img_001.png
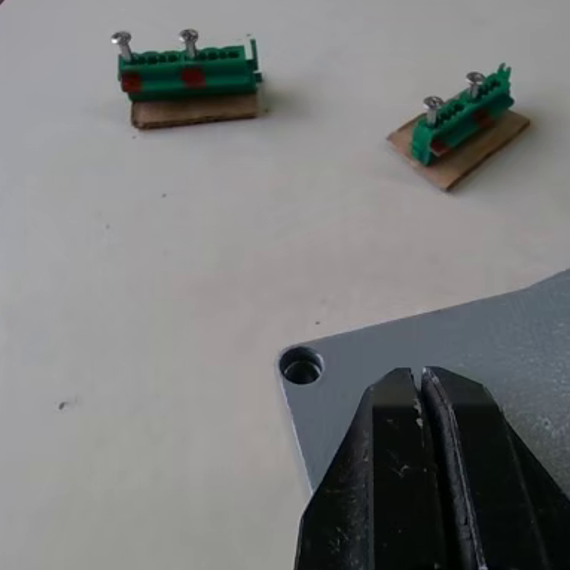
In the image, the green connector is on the right.
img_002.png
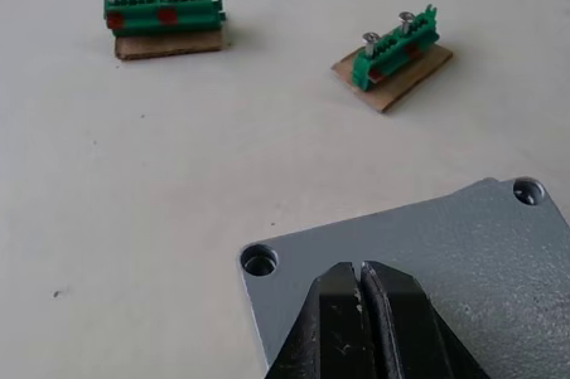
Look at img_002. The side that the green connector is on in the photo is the right.
